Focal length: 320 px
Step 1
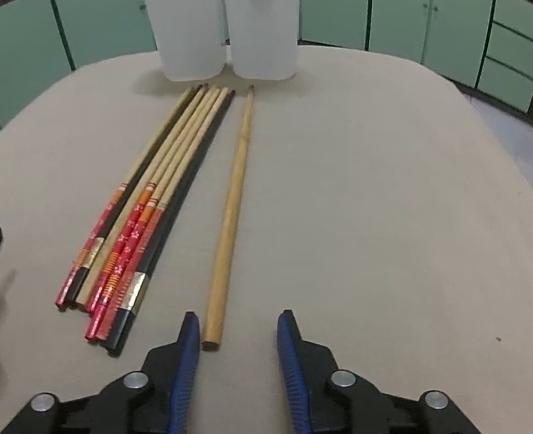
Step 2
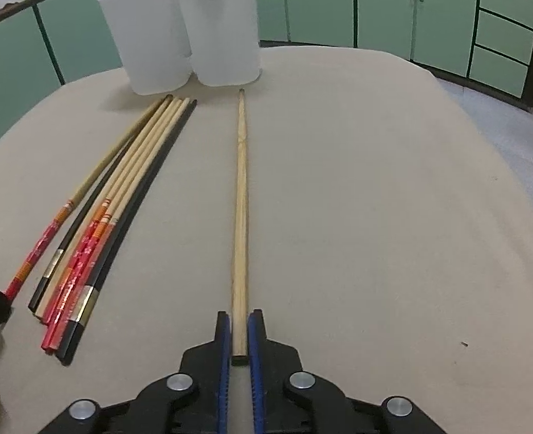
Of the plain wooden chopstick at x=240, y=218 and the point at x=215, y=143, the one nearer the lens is the plain wooden chopstick at x=240, y=218.
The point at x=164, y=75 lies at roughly 29.0cm from the camera.
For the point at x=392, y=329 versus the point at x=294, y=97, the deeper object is the point at x=294, y=97.
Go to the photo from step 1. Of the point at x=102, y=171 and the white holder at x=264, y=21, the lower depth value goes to the point at x=102, y=171.
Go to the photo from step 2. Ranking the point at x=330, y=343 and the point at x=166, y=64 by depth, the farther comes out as the point at x=166, y=64.
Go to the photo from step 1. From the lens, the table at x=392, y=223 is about 16.3cm away.
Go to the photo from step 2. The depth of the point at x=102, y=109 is 30.1cm.
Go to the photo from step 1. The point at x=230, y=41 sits 27.7cm from the camera.
